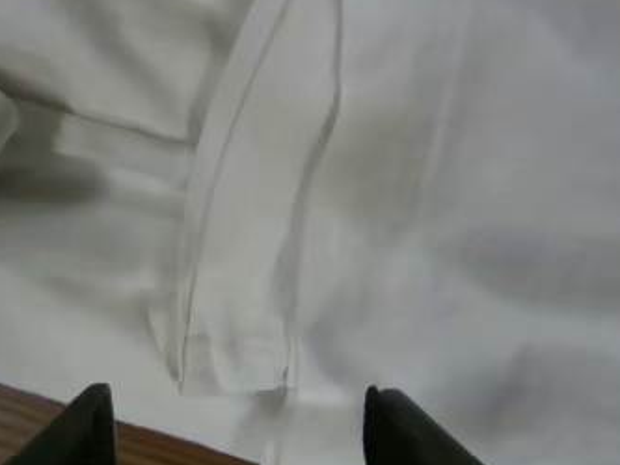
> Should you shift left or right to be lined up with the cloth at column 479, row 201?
right
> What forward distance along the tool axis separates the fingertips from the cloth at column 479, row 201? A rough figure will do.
6 cm
